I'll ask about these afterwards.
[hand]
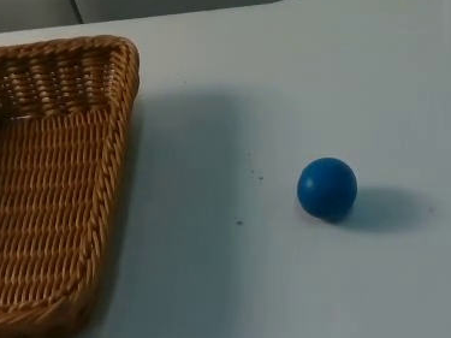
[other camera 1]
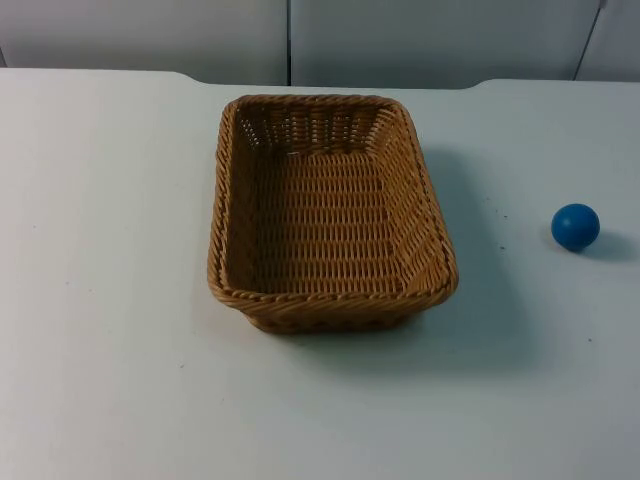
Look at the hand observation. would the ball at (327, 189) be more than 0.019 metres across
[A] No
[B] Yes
B

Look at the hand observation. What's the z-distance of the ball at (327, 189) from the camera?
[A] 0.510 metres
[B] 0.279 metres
A

